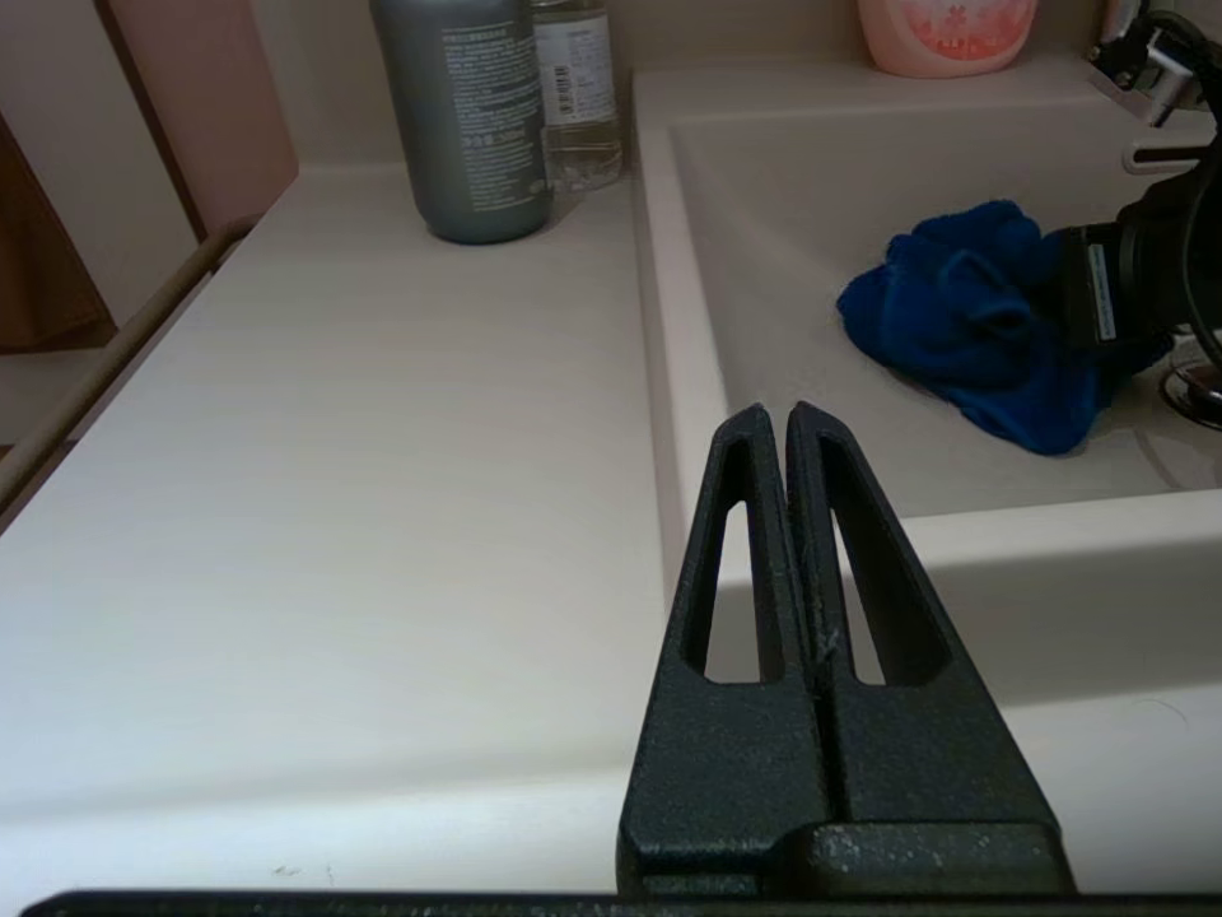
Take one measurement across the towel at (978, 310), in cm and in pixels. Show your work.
True span ≈ 12.3 cm
Edge pixels: (897, 235), (1095, 417)
Span in pixels = √((1095 - 897)² + (417 - 235)²) = 269 px
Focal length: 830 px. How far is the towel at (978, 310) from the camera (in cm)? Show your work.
Depth = focal length · true span / span in pixels = 830 · 12.3 / 269 = 38.0 cm
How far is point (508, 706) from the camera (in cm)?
22.0
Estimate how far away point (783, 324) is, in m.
0.420
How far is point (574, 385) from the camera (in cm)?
33.4
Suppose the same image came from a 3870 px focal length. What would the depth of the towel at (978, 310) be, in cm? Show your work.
Depth = focal length · true span / span in pixels = 3870 · 12.3 / 269 = 177.0 cm
